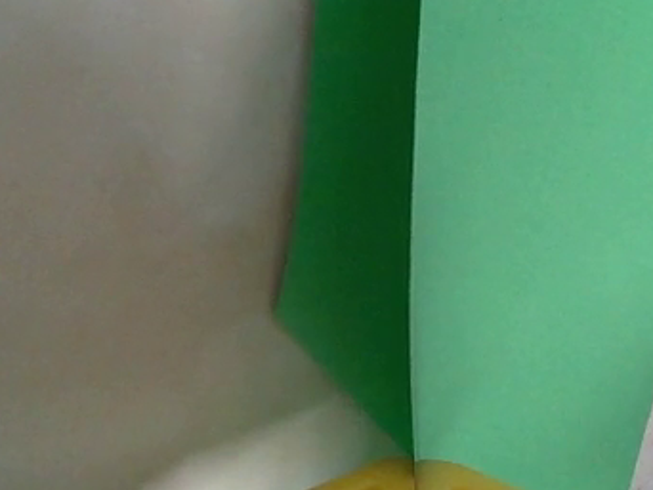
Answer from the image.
From where this photo was taken, how far away is point (512, 82)? (in cm)

10.8 centimetres

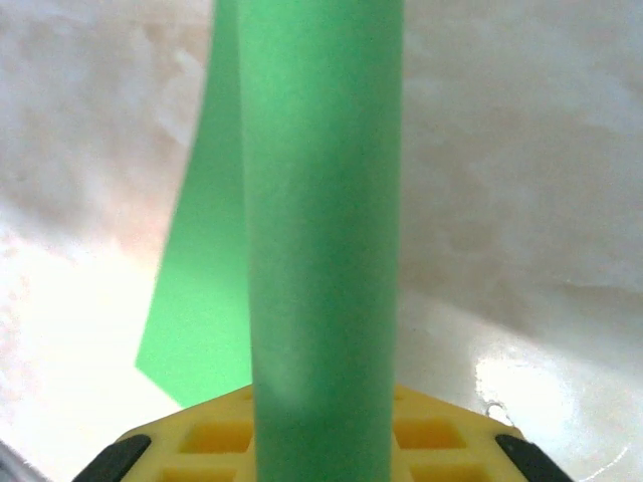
From where this photo was taken, how far away is point (76, 449)? (in cm)

22.9 centimetres

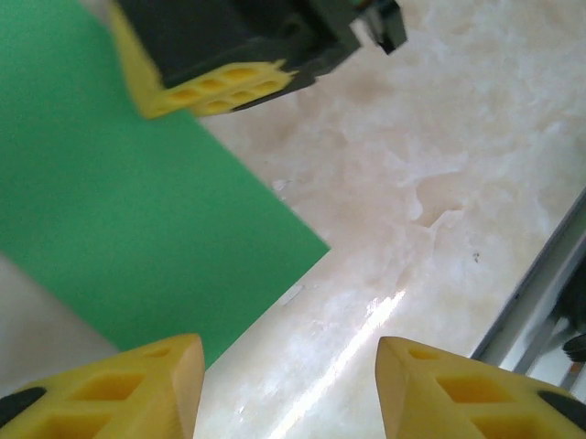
From where this photo was taken, how far away is point (348, 381)? (in cm)

18.6 centimetres

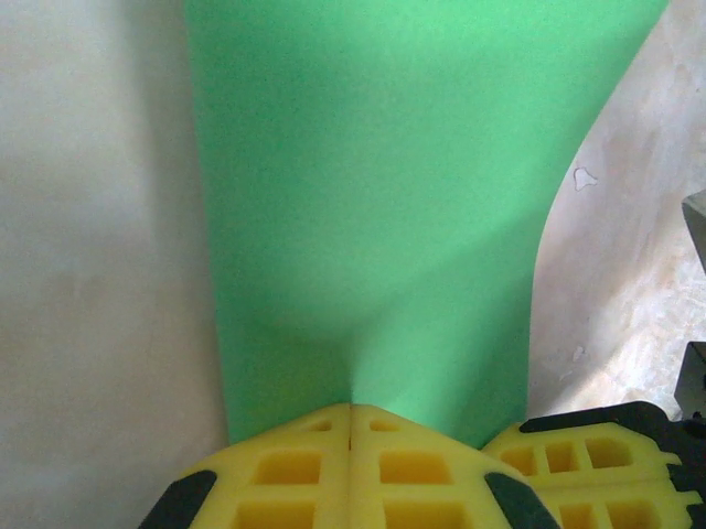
From where this photo was taken, how far away is point (458, 396)? (in cm)

11.7 centimetres

